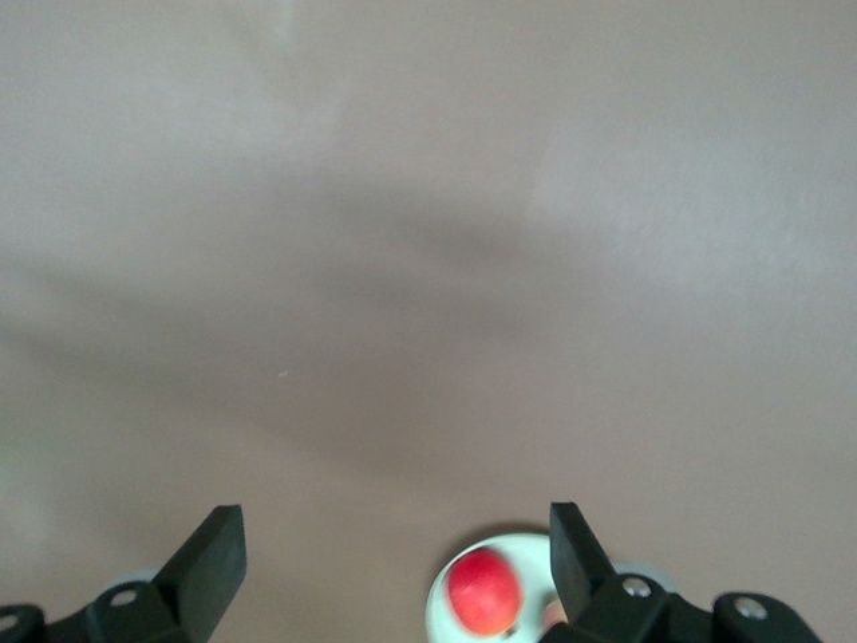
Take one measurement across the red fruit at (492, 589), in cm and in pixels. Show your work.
True span ≈ 7.0 cm
Edge pixels: (451, 604), (518, 581)
Span in pixels = √((518 − 451)² + (604 − 581)²) = 71 px
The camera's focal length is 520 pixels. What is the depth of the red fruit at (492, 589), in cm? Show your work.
Depth = focal length × true span ÷ span in pixels = 520 × 7.0 ÷ 71 = 51.3 cm
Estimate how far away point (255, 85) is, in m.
0.530
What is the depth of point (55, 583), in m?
0.757
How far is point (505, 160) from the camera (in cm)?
47.7
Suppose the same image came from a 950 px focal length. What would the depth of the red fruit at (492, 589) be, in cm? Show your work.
Depth = focal length × true span ÷ span in pixels = 950 × 7.0 ÷ 71 = 93.7 cm
